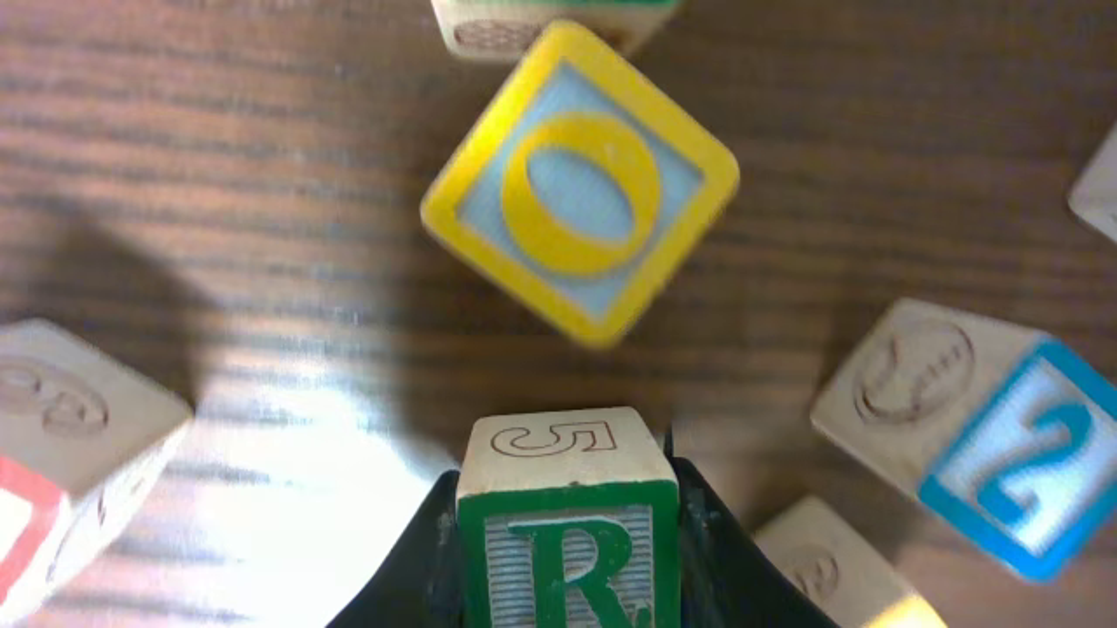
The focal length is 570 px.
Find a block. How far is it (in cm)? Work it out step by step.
Location: (568, 487)
Endpoints: (458, 518), (678, 518)
Size in pixels = 678 - 458 = 220 px
Physical size ≈ 2.9 cm
Depth = focal length × physical size / size in pixels = 570 × 2.9 / 220 = 7.5 cm
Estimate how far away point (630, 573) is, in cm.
7.5
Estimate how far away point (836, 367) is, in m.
0.110
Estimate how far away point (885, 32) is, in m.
0.100
